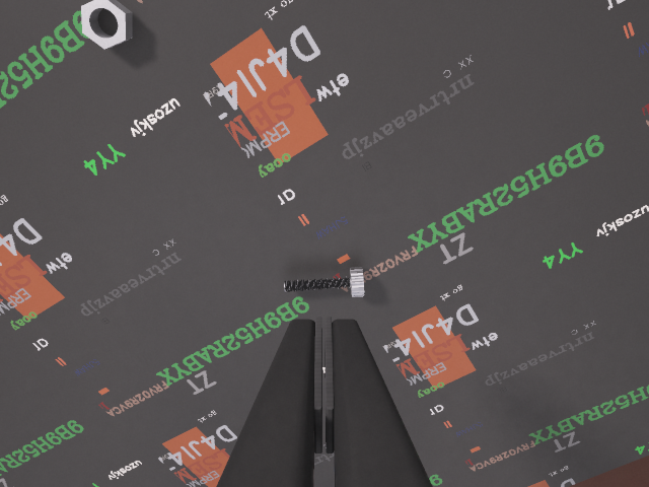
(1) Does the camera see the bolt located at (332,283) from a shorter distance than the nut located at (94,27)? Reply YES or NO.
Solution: NO
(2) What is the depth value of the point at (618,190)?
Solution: 0.235 meters
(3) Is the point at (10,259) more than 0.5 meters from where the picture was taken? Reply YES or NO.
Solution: NO
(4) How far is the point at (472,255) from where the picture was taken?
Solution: 0.248 meters
